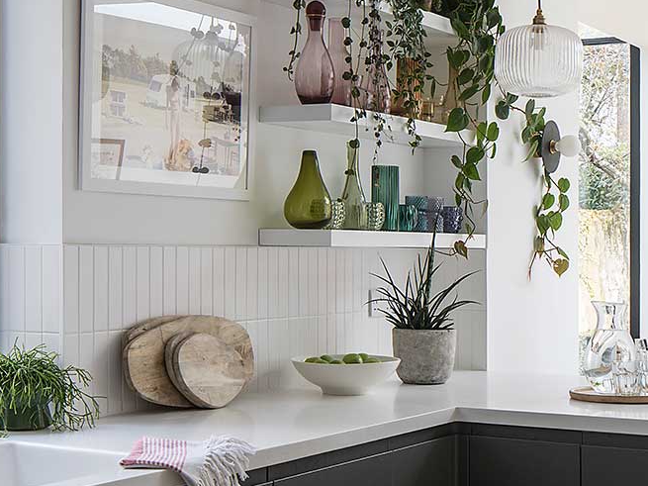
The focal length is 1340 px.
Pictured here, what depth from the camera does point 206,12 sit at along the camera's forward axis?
3.03m

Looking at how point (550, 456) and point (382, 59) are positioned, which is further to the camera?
point (382, 59)

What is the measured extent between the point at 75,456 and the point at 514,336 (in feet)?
6.51

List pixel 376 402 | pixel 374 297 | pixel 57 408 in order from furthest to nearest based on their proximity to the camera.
pixel 374 297
pixel 376 402
pixel 57 408

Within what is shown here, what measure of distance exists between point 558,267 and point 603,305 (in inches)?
50.3

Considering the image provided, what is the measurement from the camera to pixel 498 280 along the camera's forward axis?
3.88 metres

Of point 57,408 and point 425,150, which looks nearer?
point 57,408

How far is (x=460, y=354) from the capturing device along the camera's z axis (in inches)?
151

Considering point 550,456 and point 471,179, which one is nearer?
point 550,456

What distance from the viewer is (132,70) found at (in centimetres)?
282

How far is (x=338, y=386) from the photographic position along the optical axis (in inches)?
121

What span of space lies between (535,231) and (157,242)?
1.56m

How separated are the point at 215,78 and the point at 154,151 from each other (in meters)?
0.29

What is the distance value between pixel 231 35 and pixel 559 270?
1.55 meters

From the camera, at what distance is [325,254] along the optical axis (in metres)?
3.48

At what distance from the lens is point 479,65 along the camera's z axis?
3661mm

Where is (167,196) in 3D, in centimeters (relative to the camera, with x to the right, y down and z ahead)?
(-34, -10, 293)

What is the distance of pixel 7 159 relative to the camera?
9.00ft

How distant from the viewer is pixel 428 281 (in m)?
3.39

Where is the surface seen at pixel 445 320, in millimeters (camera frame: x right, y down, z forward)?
(342, 216, 3745)

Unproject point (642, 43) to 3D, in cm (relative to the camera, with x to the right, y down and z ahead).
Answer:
(142, -89, 588)

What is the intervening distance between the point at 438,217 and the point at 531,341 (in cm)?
72

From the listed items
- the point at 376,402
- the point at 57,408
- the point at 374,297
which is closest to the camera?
the point at 57,408
